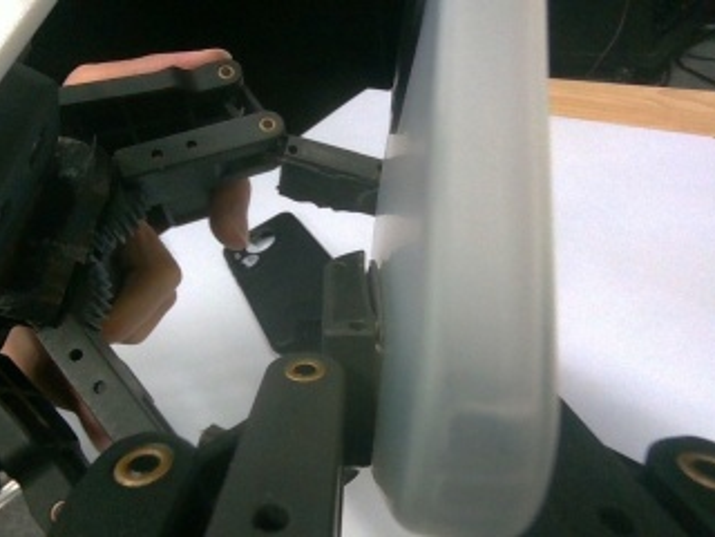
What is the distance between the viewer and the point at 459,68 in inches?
2.71

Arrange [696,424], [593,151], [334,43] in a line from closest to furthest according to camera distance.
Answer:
[696,424], [593,151], [334,43]

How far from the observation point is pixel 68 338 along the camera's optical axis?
114 millimetres

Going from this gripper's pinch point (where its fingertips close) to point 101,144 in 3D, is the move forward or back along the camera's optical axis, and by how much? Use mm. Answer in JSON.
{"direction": "forward", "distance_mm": 30}

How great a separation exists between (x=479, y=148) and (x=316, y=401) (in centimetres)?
4.1

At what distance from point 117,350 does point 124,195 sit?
32.7 centimetres

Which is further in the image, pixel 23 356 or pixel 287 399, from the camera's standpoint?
pixel 23 356

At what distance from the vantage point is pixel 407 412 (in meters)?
0.06

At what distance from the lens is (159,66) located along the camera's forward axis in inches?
5.84

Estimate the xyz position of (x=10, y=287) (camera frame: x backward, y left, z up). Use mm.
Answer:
(-115, 87, -5)

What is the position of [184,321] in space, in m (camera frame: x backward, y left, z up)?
(-0.414, 0.151, -0.046)

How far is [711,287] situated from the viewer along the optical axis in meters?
0.29

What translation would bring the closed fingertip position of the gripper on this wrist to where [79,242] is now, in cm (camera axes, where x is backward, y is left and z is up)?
(-0.9, 7.4, 1.3)

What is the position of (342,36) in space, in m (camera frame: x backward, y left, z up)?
(-1.308, 0.041, 0.626)

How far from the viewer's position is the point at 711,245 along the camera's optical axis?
12.09 inches

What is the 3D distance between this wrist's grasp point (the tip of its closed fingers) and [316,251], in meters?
0.30

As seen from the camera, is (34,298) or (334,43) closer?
(34,298)

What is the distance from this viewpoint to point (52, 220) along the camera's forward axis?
122 mm

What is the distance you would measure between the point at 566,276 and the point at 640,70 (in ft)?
4.83

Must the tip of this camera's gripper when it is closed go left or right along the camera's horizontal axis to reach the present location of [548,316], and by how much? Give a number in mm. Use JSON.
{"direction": "right", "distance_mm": 22}

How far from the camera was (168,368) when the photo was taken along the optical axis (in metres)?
0.38

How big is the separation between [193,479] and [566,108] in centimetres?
51.9

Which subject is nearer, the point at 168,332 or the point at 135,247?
the point at 135,247

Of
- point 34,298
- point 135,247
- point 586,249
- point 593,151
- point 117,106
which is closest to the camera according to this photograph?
point 34,298

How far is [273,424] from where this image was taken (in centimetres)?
6.3

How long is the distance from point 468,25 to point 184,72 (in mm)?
104
